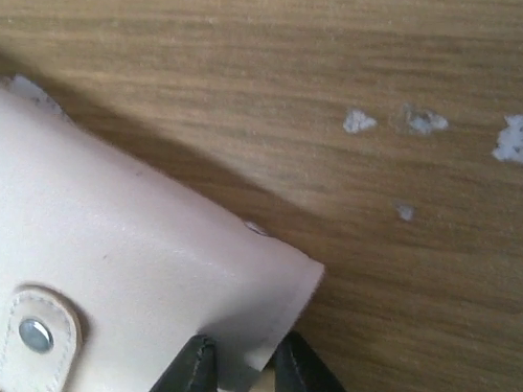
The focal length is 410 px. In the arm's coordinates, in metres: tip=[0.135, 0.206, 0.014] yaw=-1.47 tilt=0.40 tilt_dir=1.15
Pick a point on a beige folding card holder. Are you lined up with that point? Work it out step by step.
Beige folding card holder: pixel (70, 260)
Spot straight below the gripper: (247, 356)
Offset right in the image ≈ -0.039 m
Offset up in the image ≈ 0.023 m
Image right, in the arm's axes = (cos(yaw), sin(yaw)) = (cos(-1.47), sin(-1.47)) = (0.101, -0.995)
Image up, in the arm's axes = (-sin(yaw), cos(yaw)) = (0.995, 0.101)
Move = offset right × image right + offset up × image up = -0.039 × (0.101, -0.995) + 0.023 × (0.995, 0.101) = (0.019, 0.041) m
Target = tip + move = (0.135, 0.206) + (0.019, 0.041) = (0.154, 0.247) m
Distance to move = √(0.019² + 0.041²) = 0.045 m
Lined up (within 0.02 m)? 0.045 ≥ 0.02, so no
